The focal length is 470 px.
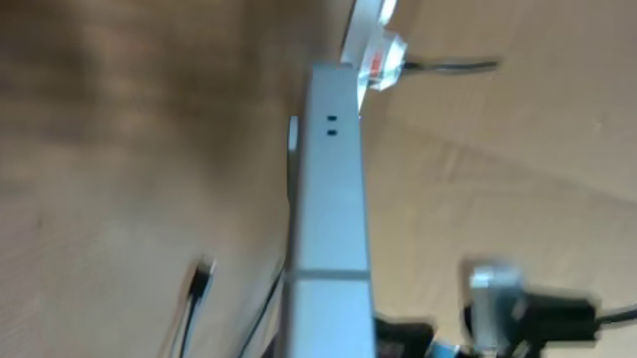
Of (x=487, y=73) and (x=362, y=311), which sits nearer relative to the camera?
(x=362, y=311)

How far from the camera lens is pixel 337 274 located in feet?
0.261

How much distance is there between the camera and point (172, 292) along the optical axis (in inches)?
12.12

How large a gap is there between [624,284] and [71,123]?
95.2 centimetres

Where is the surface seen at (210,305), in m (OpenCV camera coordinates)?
(-0.089, 0.105, 0.380)

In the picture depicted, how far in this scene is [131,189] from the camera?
22.5 centimetres

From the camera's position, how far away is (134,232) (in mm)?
240

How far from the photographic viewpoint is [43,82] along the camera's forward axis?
15.9cm

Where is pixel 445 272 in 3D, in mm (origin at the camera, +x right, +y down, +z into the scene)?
(261, 194, 956)

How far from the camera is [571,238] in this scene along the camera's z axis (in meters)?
0.856

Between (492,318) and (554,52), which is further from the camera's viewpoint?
(554,52)

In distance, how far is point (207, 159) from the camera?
0.951 feet

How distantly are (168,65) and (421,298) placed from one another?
2.856 feet

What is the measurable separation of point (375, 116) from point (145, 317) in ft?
2.010

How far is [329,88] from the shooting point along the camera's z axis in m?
0.123

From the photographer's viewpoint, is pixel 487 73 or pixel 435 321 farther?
pixel 435 321

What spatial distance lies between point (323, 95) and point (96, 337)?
19.6 centimetres

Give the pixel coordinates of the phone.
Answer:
[327, 248]
